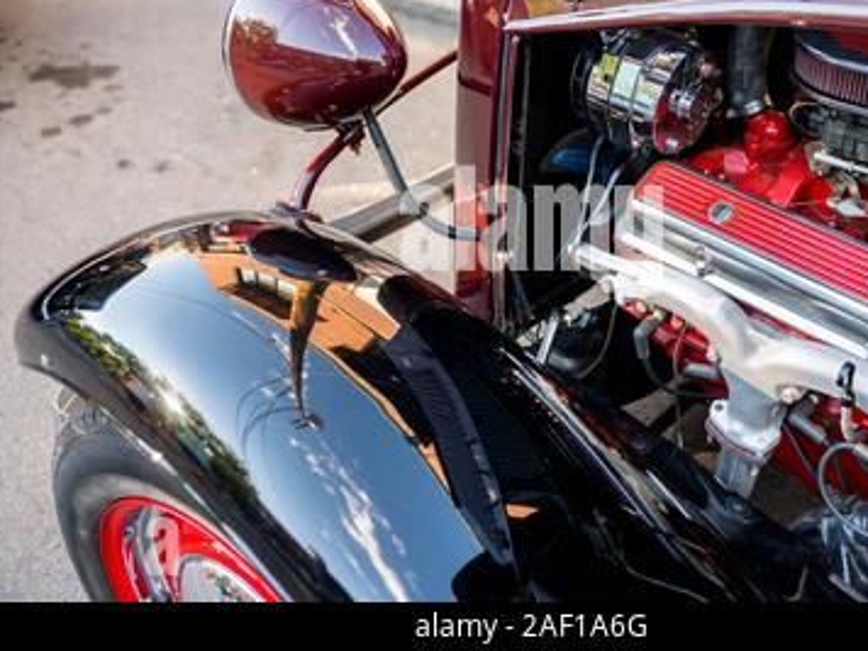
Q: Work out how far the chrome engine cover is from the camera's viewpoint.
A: approx. 1.68 m
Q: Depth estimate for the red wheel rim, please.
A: approx. 1.71 m
